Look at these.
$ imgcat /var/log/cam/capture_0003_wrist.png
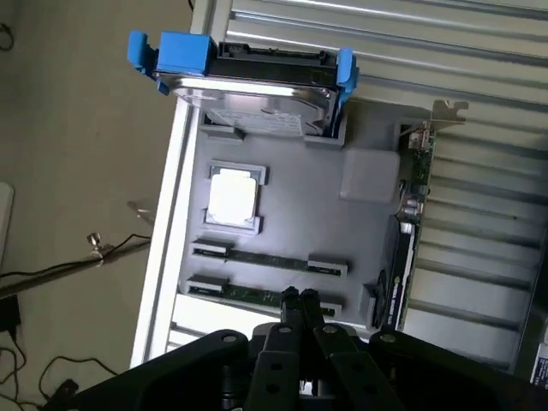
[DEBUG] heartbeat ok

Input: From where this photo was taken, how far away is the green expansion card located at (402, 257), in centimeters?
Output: 24.0
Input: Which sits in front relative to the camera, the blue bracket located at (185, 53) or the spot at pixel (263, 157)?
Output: blue bracket located at (185, 53)
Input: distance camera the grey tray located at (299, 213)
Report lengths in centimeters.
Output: 32.0
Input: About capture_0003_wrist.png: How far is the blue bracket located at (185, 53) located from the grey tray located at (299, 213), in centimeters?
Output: 18.4
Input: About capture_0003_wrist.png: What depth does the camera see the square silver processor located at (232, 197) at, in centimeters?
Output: 31.4
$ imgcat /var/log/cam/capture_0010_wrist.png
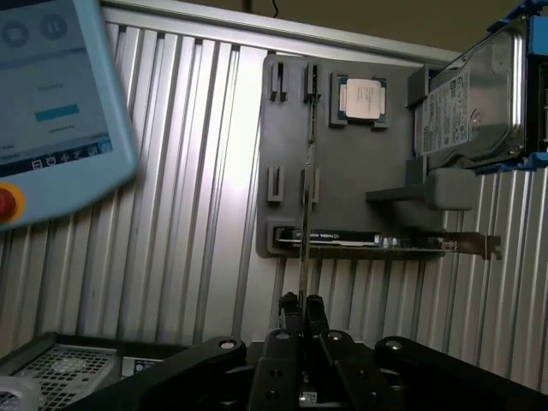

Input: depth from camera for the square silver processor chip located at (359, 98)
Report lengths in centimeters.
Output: 35.5
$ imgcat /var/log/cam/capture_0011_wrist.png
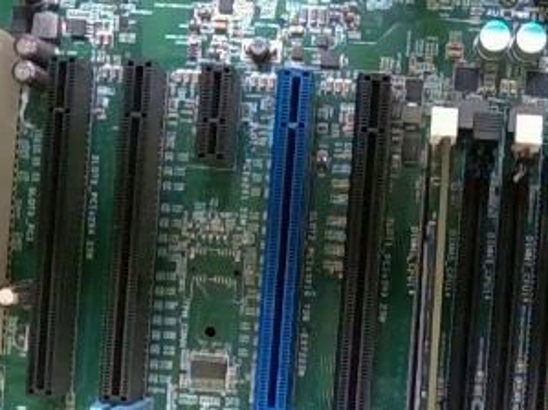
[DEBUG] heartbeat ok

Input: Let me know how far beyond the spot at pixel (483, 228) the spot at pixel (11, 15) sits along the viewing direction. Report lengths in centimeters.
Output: 2.9
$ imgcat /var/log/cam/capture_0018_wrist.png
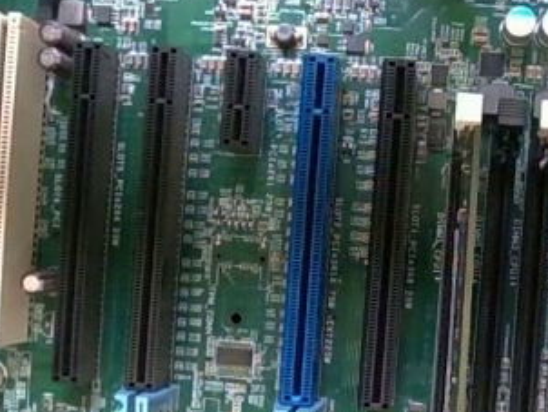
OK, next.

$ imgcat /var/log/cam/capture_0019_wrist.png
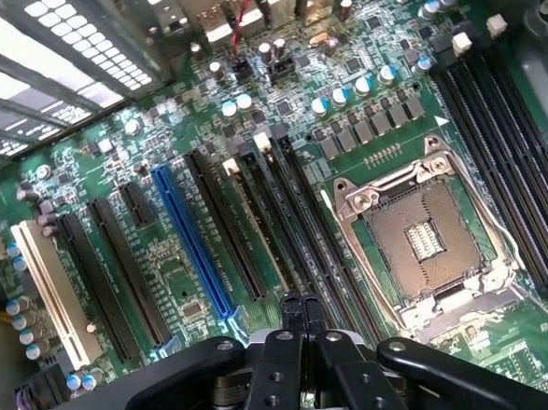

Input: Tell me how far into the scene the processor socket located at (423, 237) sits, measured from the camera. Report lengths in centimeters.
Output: 20.2
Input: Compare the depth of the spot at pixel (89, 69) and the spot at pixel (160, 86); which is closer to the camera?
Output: spot at pixel (89, 69)
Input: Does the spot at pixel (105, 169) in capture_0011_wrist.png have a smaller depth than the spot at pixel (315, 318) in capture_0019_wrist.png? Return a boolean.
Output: False
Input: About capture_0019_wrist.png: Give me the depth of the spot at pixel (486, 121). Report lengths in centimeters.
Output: 19.8
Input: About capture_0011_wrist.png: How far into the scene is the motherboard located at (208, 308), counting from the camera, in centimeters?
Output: 19.6
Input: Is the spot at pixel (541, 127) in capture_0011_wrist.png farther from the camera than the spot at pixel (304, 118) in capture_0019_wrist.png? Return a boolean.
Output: False
